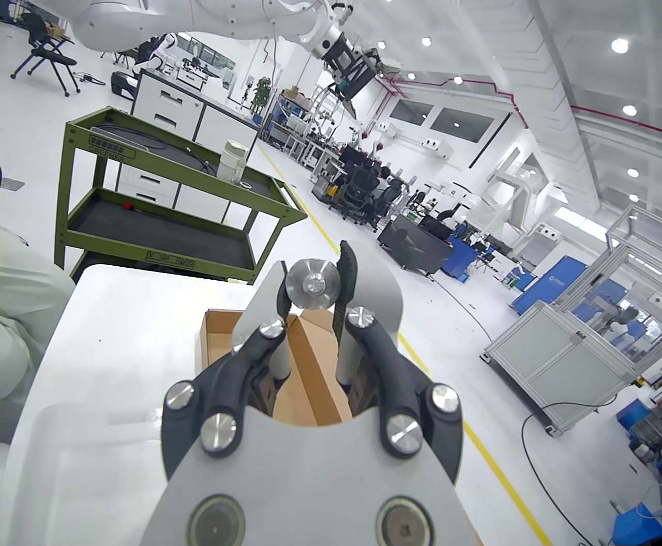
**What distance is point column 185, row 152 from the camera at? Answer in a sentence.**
I'd estimate 0.96 meters.

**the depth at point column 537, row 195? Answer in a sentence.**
Point column 537, row 195 sits about 6.47 meters away.

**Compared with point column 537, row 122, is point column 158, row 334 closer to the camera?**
yes

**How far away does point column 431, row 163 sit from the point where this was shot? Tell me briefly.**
Around 6.70 meters.

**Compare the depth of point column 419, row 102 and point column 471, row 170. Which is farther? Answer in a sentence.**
That would be point column 419, row 102.

